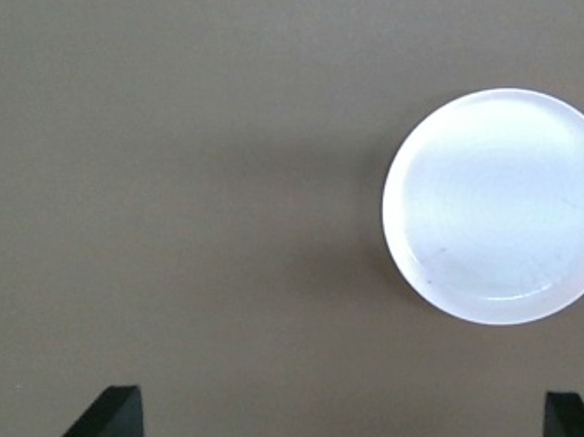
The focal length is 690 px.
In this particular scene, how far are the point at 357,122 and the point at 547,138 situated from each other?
14.7 cm

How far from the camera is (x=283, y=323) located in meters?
0.57

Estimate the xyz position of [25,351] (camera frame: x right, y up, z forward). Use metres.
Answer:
(-0.216, -0.108, 0.608)

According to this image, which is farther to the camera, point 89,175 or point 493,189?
point 89,175

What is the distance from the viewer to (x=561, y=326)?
1.769ft

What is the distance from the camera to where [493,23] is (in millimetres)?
489

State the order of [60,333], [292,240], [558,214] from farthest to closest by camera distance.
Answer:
[60,333], [292,240], [558,214]

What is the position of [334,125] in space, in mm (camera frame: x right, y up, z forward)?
(33, 72, 526)

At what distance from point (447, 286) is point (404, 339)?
59 millimetres

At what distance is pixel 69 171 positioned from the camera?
0.56 m

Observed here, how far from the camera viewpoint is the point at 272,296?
22.33 inches

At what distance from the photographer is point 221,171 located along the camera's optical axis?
1.795 ft

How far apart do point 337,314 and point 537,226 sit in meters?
0.17

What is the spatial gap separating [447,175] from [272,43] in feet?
0.55

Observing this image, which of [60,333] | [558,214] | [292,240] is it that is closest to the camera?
[558,214]

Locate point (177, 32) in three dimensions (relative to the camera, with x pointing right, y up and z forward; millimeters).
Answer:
(-86, 142, 525)

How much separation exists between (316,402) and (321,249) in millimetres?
133

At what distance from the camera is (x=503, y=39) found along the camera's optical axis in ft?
1.61

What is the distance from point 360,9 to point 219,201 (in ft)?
0.61

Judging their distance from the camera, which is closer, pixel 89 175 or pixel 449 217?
pixel 449 217

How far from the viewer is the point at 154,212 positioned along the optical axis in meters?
0.56

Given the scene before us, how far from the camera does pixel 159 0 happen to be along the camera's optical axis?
20.52 inches
